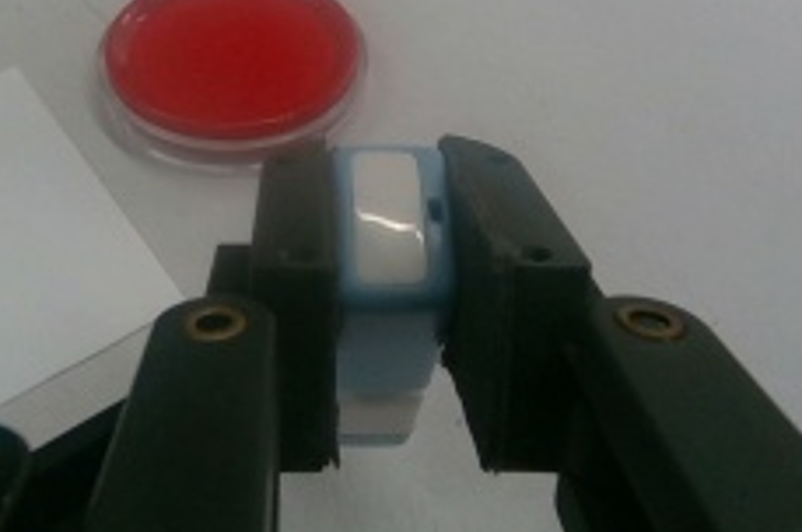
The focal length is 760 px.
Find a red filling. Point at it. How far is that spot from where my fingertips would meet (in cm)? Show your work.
Where the fingertips would meet: at (377, 204), depth ~ 11.2 cm
Red filling: at (229, 61), depth ~ 22.6 cm
Forward = object depth - fingertip depth = 22.6 - 11.2 = 11.4 cm
Right of the fingertips ~ -3.5 cm
Down from the fingertips ~ -3.6 cm
Distance = sqrt(forward**2 + right**2 + down**2) = sqrt(11.4**2 + (-3.5)**2 + (-3.6)**2) = 12.5 cm
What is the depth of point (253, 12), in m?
0.241
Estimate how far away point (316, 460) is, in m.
0.079
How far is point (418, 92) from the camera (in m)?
0.238
